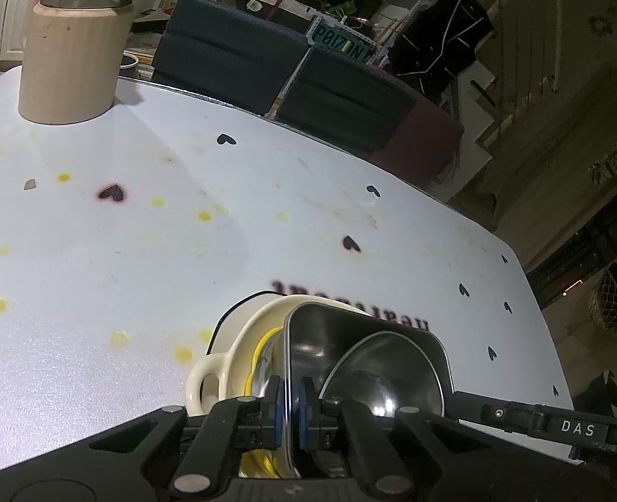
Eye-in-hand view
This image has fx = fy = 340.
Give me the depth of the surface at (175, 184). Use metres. approximately 0.351 metres
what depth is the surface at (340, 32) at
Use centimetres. approximately 165.9 centimetres
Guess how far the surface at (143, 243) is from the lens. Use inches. approximately 11.2 inches
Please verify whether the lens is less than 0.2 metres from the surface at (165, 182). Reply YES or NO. NO
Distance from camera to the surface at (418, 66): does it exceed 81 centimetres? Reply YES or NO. YES
